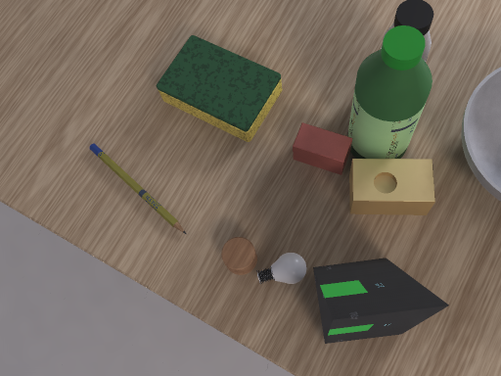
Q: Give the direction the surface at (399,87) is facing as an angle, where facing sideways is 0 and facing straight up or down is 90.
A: around 28 degrees
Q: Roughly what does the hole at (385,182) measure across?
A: around 21 mm
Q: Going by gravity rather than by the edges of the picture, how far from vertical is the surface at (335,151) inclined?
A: around 90 degrees
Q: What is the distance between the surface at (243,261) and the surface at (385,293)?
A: around 158 mm
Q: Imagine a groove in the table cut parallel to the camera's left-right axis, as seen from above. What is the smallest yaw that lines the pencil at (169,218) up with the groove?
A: around 43 degrees
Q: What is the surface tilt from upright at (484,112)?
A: around 41 degrees
